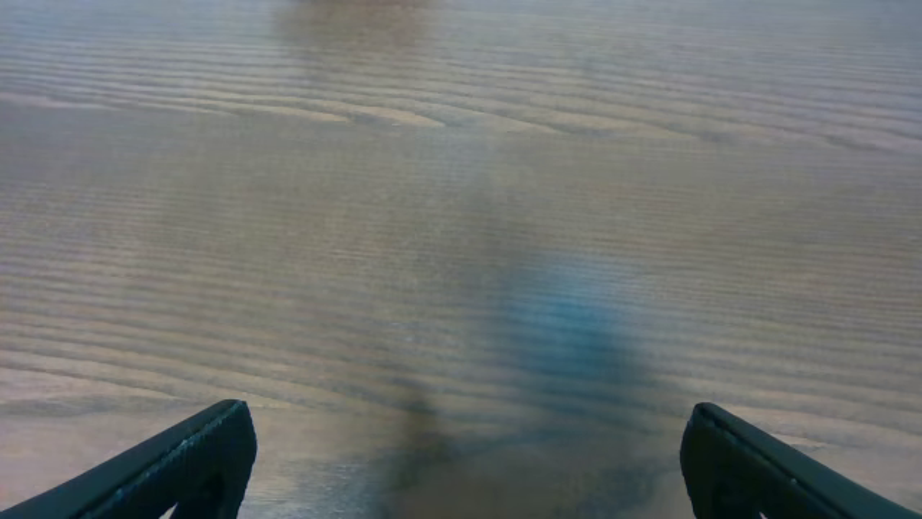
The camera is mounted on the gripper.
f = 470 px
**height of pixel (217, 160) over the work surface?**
0.0 centimetres.

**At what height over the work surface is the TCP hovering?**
10.1 centimetres.

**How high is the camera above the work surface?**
19.8 centimetres.

